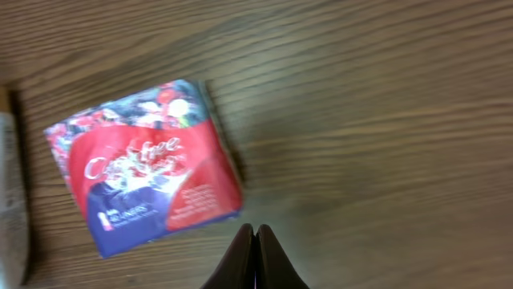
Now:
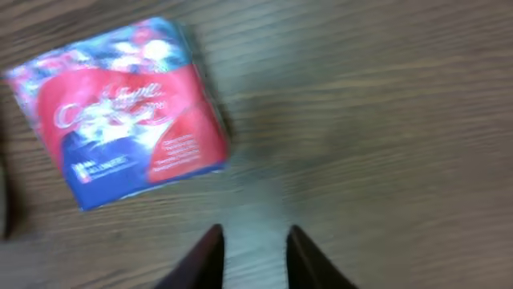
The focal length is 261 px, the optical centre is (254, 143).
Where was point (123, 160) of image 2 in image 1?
[143, 209]
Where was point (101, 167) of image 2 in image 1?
[122, 215]
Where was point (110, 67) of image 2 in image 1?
[136, 124]
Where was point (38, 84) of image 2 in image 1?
[71, 140]
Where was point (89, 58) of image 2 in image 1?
[118, 116]
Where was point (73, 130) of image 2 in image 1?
[100, 181]
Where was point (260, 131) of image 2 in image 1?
[272, 176]
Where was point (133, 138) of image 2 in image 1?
[154, 188]
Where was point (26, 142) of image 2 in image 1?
[52, 188]
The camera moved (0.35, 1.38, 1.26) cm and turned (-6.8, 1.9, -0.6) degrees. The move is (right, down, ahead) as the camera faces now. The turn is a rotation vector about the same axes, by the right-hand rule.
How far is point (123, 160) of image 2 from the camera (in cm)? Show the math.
Match in image 1: (143, 209)
Lens distortion: small
Without the rotation = (143, 209) rotated by (6.8, -1.9, 0.6) degrees = (135, 176)
Disparity in y = 176 - 160 = 16 px
Pixels from centre = 176 - 143 = 33 px
Depth = (focal length · move down - pixels from centre · move ahead) / disparity = (261 · 1.38 - 33 · 1.26) / 16 = (360.18 - 41.58) / 16 = 318.6 / 16 = 19.9 cm
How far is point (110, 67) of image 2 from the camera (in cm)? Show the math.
Match in image 1: (136, 124)
Lens distortion: small
Without the rotation = (136, 124) rotated by (6.8, -1.9, 0.6) degrees = (124, 91)
Disparity in y = 91 - 67 = 24 px
Pixels from centre = 91 - 143 = -52 px
Depth = (focal length · move down - pixels from centre · move ahead) / disparity = (261 · 1.38 - (-52) · 1.26) / 24 = (360.18 - (-65.52)) / 24 = 425.7 / 24 = 17.7 cm
